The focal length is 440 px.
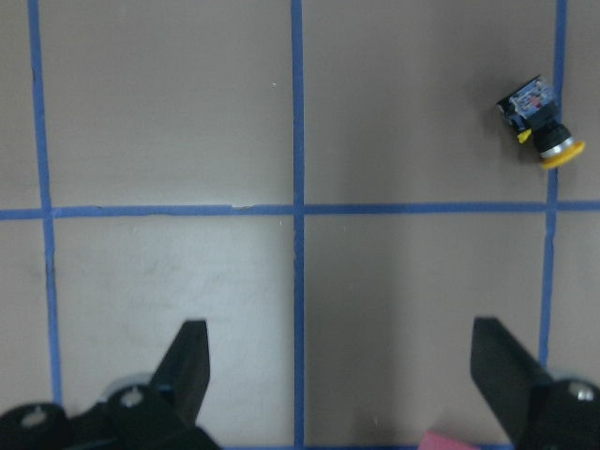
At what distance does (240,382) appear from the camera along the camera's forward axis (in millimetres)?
432

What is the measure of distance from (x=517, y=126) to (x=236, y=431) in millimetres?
397

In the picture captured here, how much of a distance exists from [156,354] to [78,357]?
0.076m

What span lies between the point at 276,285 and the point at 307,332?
56 millimetres

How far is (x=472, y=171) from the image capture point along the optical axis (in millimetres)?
413

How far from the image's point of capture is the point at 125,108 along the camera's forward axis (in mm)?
404

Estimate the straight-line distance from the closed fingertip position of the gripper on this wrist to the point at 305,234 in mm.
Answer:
260

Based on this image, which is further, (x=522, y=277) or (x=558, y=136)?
(x=522, y=277)

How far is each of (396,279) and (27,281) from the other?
1.162 ft

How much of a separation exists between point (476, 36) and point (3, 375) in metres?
0.557

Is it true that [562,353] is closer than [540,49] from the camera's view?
No

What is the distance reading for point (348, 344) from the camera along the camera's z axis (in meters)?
0.429

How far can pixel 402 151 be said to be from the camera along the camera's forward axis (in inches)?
16.16

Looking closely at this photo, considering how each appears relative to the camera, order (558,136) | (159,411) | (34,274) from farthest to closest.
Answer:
1. (34,274)
2. (558,136)
3. (159,411)

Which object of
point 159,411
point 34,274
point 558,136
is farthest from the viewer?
point 34,274

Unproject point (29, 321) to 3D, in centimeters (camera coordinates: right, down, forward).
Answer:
(-27.0, 9.5, 42.4)

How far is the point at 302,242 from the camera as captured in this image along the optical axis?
41.8cm

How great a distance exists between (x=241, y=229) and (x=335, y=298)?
0.112 metres

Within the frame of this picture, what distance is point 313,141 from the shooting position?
408 mm

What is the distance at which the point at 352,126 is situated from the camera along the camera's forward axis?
40.7 cm

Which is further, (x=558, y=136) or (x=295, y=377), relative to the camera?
(x=295, y=377)

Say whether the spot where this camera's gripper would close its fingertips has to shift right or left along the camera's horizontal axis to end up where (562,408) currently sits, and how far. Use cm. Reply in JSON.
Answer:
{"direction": "right", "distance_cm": 4.3}

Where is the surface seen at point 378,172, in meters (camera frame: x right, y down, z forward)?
(0.066, -0.048, 0.412)

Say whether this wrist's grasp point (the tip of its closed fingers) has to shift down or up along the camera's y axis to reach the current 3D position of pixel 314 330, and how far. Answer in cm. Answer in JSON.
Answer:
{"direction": "down", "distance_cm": 6.6}

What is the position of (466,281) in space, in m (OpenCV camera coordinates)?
(0.153, 0.056, 0.423)

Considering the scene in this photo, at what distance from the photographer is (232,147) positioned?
0.408 m

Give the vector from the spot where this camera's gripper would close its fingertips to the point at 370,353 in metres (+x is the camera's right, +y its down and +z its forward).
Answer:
(0.050, 0.089, 0.271)
